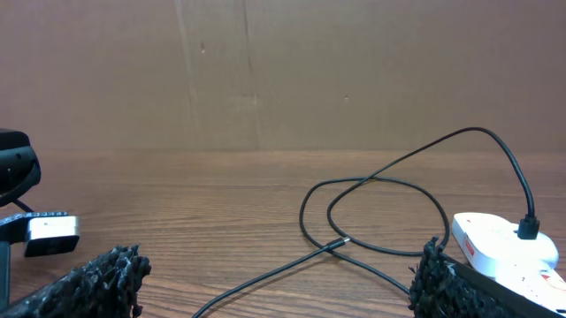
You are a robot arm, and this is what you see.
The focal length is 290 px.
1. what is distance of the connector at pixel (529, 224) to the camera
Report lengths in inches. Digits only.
10.3
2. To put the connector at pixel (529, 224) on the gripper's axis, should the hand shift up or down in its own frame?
down
